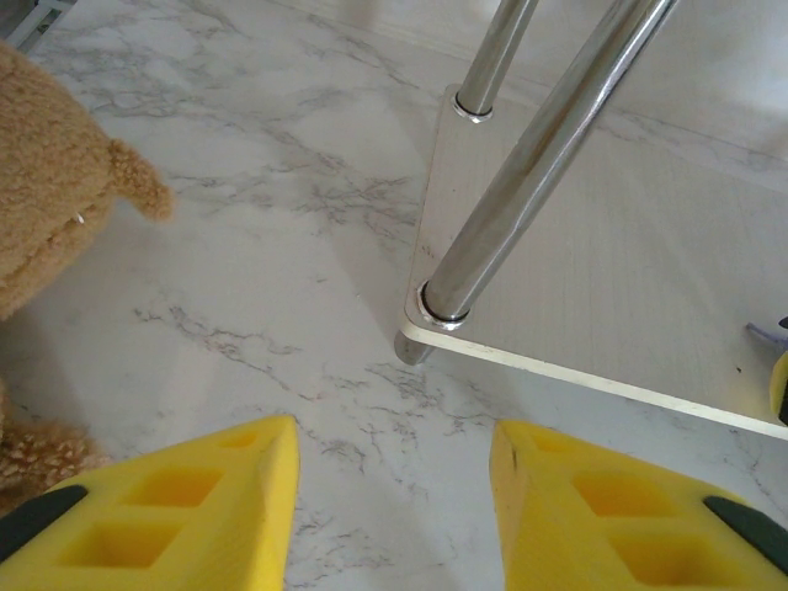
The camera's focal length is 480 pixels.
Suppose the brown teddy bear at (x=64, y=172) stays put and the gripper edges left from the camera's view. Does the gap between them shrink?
yes
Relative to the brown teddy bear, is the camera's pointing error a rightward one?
yes
